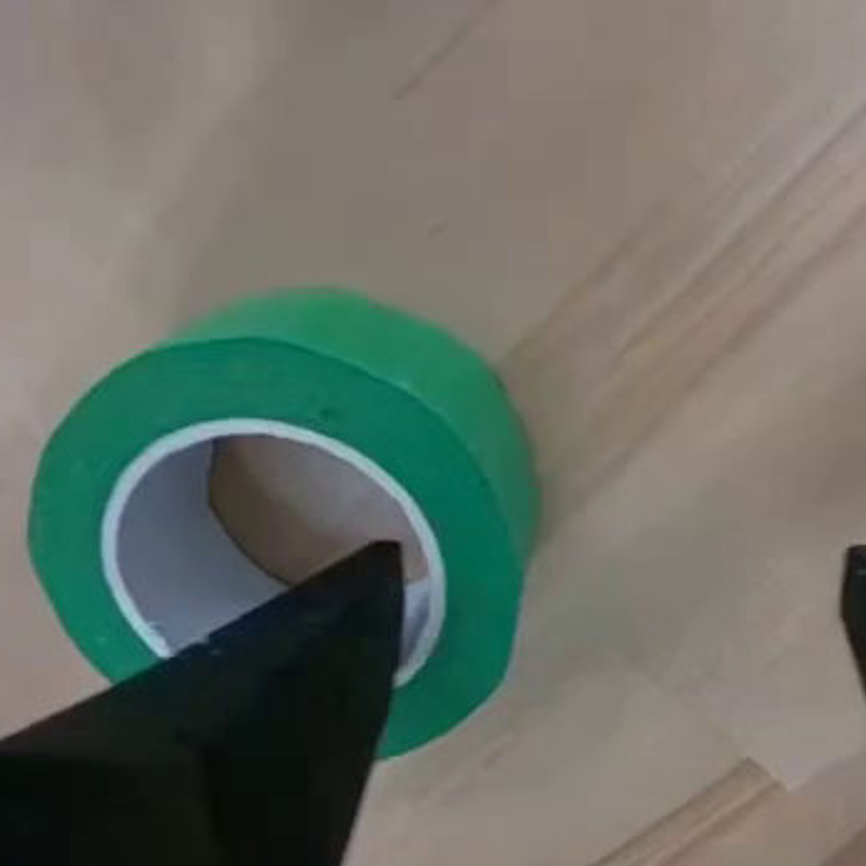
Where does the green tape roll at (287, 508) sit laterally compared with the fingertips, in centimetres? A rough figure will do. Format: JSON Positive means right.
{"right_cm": -5}
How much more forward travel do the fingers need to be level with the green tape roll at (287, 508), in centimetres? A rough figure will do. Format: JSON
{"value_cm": 1}
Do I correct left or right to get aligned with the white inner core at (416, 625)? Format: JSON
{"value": "left"}
